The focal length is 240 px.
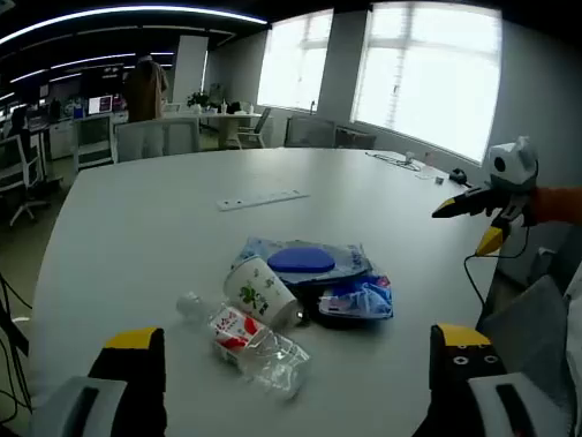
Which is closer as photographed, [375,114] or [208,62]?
[375,114]

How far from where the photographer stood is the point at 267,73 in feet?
13.434

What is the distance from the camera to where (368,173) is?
111.6 cm

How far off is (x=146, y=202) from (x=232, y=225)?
26.4 cm

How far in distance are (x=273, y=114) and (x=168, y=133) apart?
3421mm

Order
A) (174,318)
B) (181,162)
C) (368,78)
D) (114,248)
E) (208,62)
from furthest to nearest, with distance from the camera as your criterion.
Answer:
(208,62) > (368,78) > (181,162) > (114,248) > (174,318)

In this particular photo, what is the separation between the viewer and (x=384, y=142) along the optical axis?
8.659ft

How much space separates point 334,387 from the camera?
0.228 m

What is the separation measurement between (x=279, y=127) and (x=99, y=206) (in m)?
3.893

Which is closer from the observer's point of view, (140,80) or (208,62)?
(140,80)

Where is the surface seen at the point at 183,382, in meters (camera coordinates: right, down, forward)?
(-0.121, 0.181, 0.206)

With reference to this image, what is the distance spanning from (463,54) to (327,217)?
8.373 feet

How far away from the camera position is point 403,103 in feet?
7.673

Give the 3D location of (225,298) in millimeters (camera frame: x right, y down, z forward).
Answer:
(-97, 117, 336)

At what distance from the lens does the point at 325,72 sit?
3029 millimetres

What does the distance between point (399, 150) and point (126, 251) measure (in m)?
2.760

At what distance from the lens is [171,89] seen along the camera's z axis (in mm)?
4694

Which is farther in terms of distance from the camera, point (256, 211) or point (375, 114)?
point (375, 114)

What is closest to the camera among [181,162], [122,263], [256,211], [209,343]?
[209,343]

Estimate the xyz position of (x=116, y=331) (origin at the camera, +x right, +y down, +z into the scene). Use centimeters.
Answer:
(-23.3, 14.8, 23.6)

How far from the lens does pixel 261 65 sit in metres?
4.202

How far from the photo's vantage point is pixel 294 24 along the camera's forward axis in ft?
10.798

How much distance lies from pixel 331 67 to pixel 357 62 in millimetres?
461
